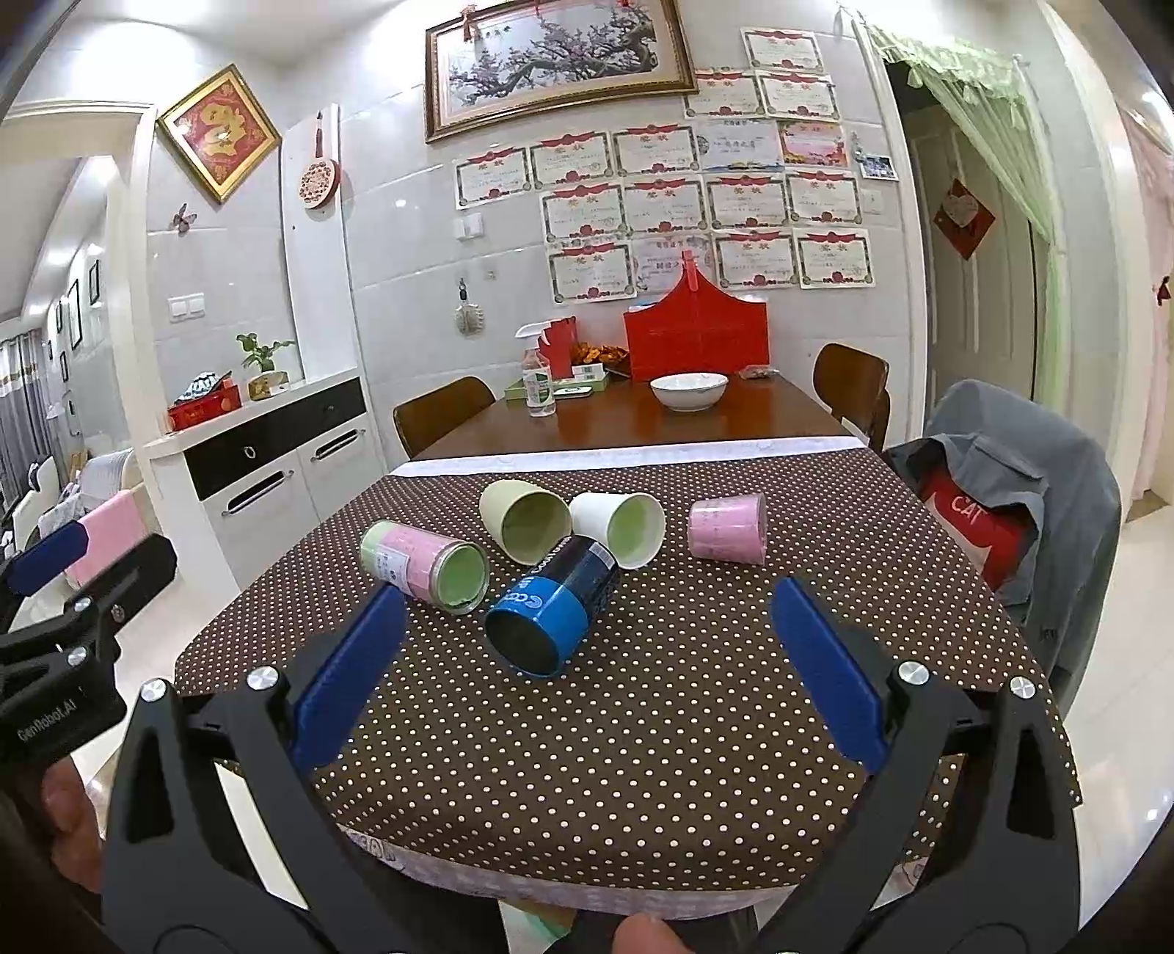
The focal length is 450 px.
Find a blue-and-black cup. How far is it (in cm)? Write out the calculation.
Location: (554, 605)
Edge pixels: (520, 580), (589, 629)
Apparent size = √((589 - 520)² + (629 - 580)²) = 85 px
True size ≈ 6.3 cm
Distance = focal length · true size / apparent size = 450 · 6.3 / 85 = 33.4 cm
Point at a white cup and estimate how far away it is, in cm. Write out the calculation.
Location: (620, 527)
Edge pixels: (573, 531), (665, 531)
Apparent size = 665 - 573 = 92 px
True size ≈ 9.3 cm
Distance = focal length · true size / apparent size = 450 · 9.3 / 92 = 45.5 cm
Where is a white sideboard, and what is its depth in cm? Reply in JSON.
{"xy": [271, 470], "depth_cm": 119.0}
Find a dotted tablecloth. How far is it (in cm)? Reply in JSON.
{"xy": [624, 734], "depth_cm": 25.2}
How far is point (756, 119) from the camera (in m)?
1.119
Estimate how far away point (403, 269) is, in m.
1.518
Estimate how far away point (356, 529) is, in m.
0.583
